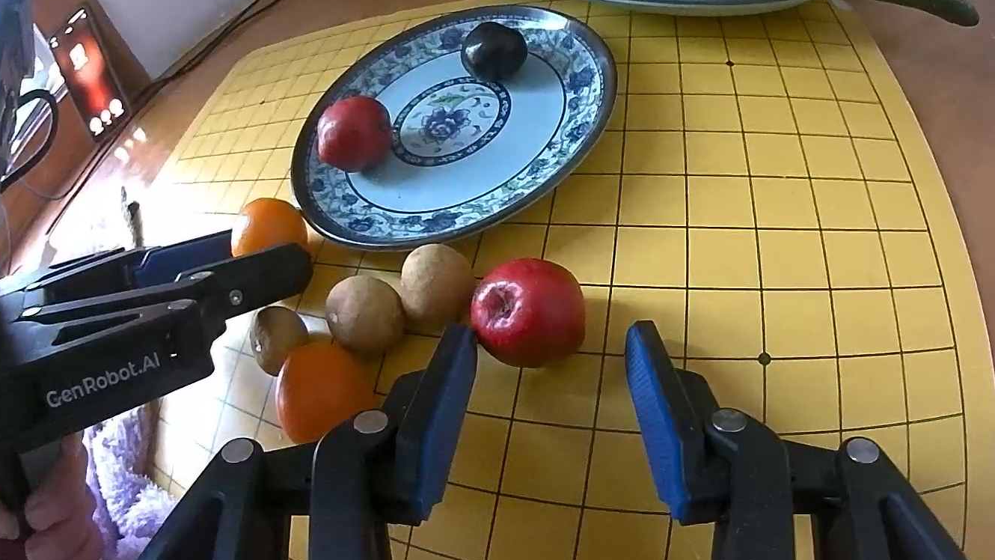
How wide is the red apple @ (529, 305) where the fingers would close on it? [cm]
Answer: about 3 centimetres
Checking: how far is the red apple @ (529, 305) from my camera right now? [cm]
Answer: about 11 centimetres
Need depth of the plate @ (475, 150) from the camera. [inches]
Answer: about 7 inches
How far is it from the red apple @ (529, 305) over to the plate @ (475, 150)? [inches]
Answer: about 3 inches
